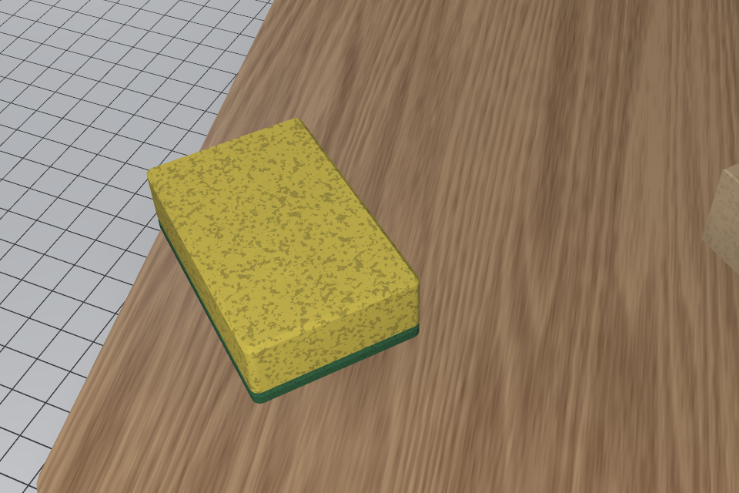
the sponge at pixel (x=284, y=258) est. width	7.8 cm.
